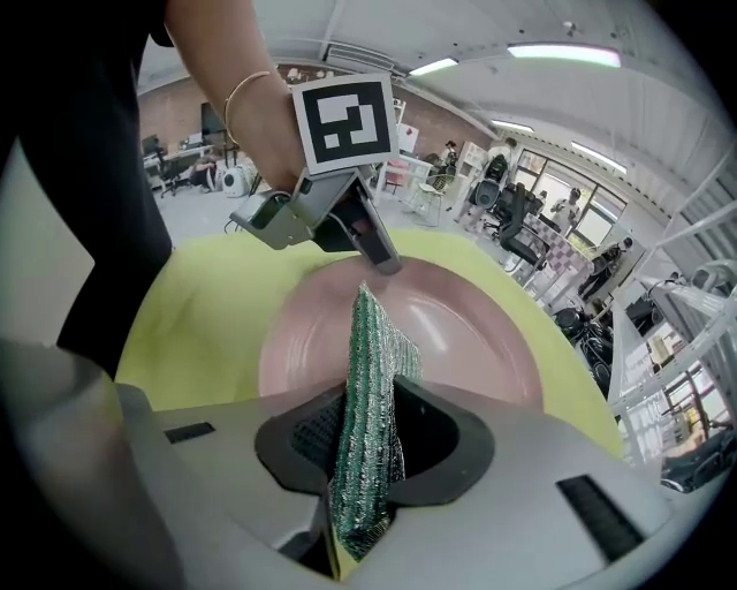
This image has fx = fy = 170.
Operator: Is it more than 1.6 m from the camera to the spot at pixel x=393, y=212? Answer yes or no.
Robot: Yes
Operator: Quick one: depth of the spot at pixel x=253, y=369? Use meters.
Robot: 0.130 m
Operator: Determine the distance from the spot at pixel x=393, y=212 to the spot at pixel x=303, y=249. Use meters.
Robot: 2.623 m
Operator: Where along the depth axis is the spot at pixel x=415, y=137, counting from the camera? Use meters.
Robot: 3.454 m
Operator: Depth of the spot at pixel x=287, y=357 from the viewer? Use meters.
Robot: 0.137 m
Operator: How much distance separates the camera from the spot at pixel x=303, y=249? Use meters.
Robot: 0.247 m
